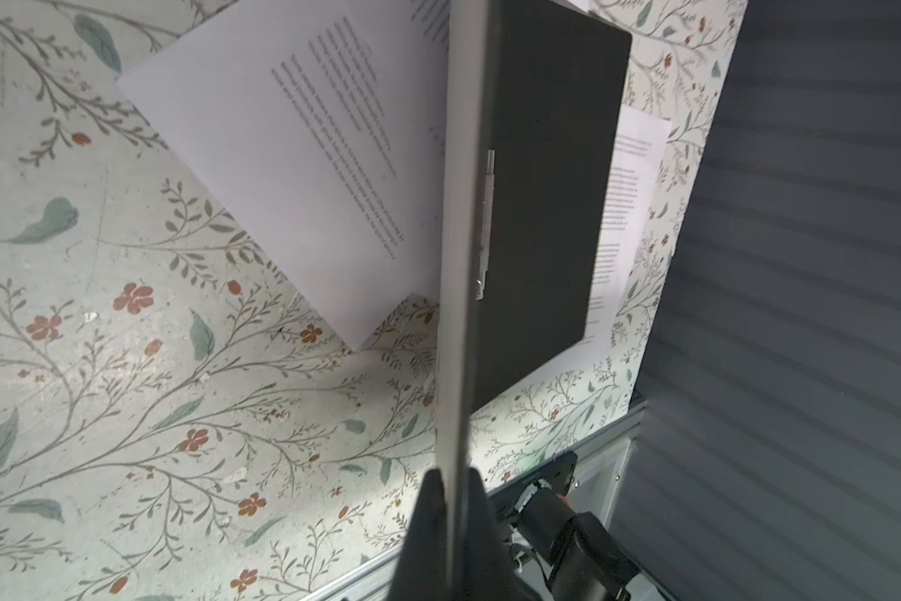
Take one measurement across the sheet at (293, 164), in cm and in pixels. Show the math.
Real size ≈ 12.8 cm
Edge pixels: (236, 216), (397, 72)
Size in pixels = √((397 - 236)² + (216 - 72)²) = 216 px
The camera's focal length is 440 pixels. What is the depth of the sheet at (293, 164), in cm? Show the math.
Distance = focal length × real size / size in pixels = 440 × 12.8 / 216 = 26.1 cm
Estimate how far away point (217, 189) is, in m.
0.23
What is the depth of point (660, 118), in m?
0.51
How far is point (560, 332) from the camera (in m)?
0.50
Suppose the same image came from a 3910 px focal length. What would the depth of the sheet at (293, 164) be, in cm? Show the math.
Distance = focal length × real size / size in pixels = 3910 × 12.8 / 216 = 231.7 cm
